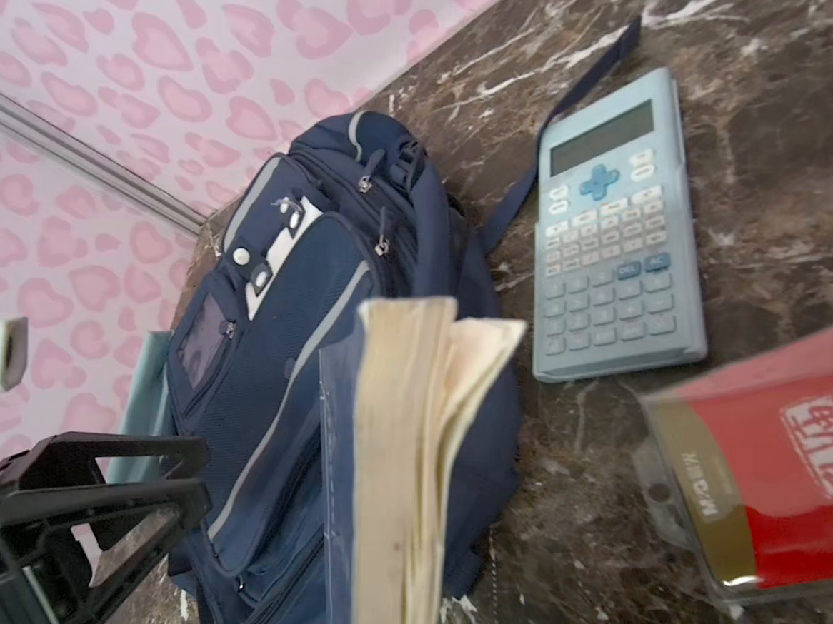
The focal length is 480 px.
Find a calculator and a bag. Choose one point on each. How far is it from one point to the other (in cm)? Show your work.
Calculator: pixel (617, 278), depth: about 24.7 cm
Bag: pixel (355, 198), depth: about 38.5 cm
Offset across the image: about 16.3 cm
Depth offset = 38.5 - 24.7 = 13.8 cm
Total distance = sqrt(offset across the image^2 + depth offset^2) = sqrt(16.3^2 + 13.8^2) = 21.4 cm
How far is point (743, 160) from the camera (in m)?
0.24
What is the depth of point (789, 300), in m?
0.20
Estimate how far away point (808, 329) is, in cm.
19.5
